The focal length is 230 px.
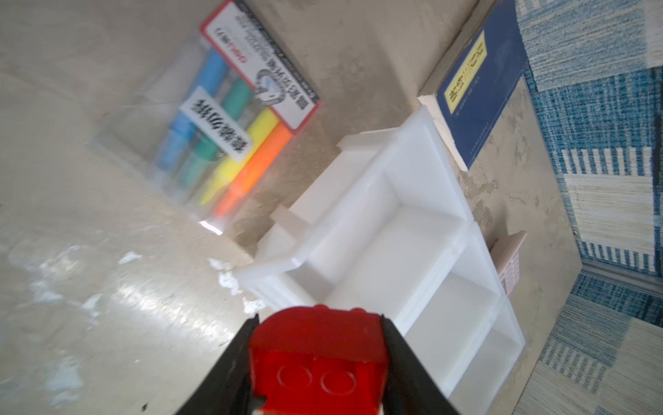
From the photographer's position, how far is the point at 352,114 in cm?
23.4

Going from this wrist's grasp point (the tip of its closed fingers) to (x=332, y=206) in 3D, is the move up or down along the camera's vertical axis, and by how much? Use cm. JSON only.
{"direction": "up", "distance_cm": 4.7}

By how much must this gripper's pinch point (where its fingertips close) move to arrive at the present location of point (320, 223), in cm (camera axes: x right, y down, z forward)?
(0.2, -3.7, 5.4)

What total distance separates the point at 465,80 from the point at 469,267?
20.7 centimetres

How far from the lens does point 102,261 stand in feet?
0.537

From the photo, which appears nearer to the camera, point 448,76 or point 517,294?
point 448,76

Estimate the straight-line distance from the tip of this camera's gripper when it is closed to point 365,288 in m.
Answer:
0.156

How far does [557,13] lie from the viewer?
31.7cm

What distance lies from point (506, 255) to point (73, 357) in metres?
0.483

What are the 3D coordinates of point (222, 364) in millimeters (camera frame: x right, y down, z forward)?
(-26, 41, 62)

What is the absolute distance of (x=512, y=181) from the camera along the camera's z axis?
392mm

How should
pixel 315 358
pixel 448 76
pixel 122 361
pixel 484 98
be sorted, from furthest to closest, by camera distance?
pixel 484 98 → pixel 448 76 → pixel 122 361 → pixel 315 358

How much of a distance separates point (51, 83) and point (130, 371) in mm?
197

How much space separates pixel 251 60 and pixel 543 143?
518mm

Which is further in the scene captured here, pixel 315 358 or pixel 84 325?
pixel 84 325

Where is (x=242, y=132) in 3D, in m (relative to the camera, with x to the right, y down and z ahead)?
(-0.056, -0.047, 0.173)

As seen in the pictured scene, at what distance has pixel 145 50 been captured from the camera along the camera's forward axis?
0.155m

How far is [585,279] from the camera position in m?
0.649

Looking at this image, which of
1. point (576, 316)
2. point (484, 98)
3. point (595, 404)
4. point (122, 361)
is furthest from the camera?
point (576, 316)

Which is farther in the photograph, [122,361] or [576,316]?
[576,316]

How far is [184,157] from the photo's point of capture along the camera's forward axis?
0.163m

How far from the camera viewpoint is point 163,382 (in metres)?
0.195

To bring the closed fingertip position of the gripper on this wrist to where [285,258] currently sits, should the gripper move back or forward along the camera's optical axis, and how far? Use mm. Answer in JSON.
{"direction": "forward", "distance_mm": 51}

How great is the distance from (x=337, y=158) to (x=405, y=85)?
11.6cm

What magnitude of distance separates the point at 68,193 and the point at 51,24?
0.093m

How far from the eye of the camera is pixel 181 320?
193mm

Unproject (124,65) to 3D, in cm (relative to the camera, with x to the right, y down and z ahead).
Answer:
(-12.7, -8.2, 15.2)
